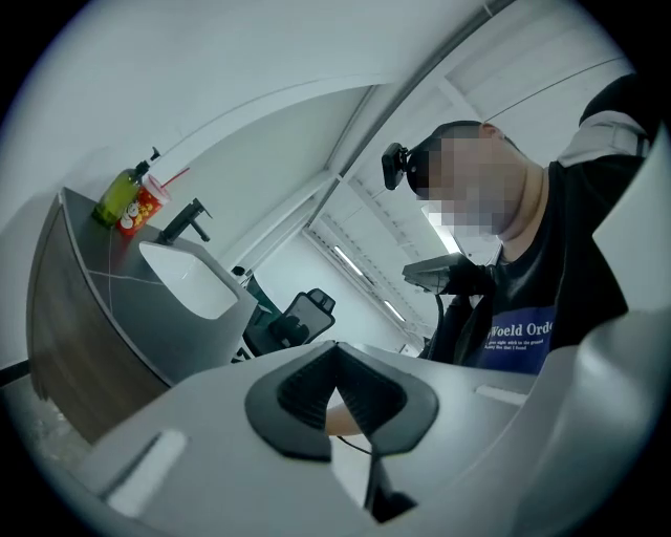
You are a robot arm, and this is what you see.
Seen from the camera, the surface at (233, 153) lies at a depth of sixty-seven centimetres.
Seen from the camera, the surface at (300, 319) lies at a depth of one hundred fifty-nine centimetres.
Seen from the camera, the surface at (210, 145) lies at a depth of thirty-nine centimetres.
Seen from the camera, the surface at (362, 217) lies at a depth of three hundred twelve centimetres.
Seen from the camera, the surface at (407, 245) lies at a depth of two hundred seventy-one centimetres.
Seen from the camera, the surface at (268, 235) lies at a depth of two hundred eighty-four centimetres.
